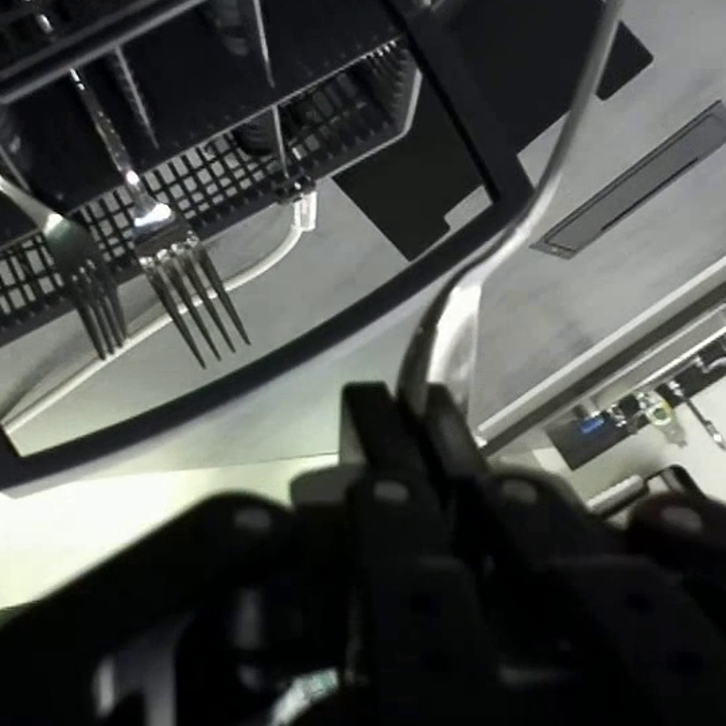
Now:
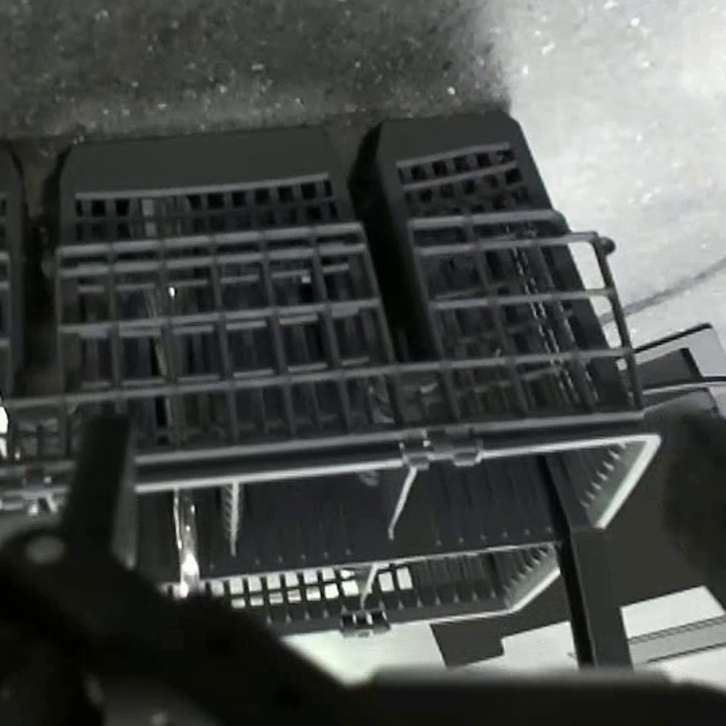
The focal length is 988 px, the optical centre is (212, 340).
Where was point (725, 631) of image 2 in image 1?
[656, 171]
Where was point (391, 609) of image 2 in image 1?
[310, 170]
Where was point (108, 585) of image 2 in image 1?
on the gripper
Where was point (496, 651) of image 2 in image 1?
[444, 231]
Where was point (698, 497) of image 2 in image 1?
on the gripper
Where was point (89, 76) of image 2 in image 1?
out of view
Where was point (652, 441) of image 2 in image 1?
out of view
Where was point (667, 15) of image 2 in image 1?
out of view
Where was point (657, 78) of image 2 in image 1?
out of view
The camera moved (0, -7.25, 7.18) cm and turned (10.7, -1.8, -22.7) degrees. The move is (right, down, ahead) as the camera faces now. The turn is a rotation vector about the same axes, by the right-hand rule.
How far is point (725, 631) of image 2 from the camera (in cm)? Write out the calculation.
Same point in image 1: (656, 171)
Lens distortion: small
Corrected for the turn = (656, 171) rotated by (-10.7, 1.8, 22.7) degrees = (689, 544)
Parallax in y = 544 - 631 = -87 px
Pixels from centre = 544 - 340 = 204 px
Depth = (focal length · move down - pixels from centre · move ahead) / parallax = (988 · (-7.25) - 204 · 7.18) / (-87) = (-7163 - 1464.72) / (-87) = -8627.72 / (-87) = 99.2 cm
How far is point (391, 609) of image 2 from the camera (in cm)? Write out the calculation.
Same point in image 1: (310, 170)
Lens distortion: small
Corrected for the turn = (310, 170) rotated by (-10.7, 1.8, 22.7) degrees = (361, 408)
Parallax in y = 408 - 609 = -201 px
Pixels from centre = 408 - 340 = 68 px
Depth = (focal length · move down - pixels from centre · move ahead) / parallax = (988 · (-7.25) - 68 · 7.18) / (-201) = (-7163 - 488.24) / (-201) = -7651.24 / (-201) = 38.1 cm
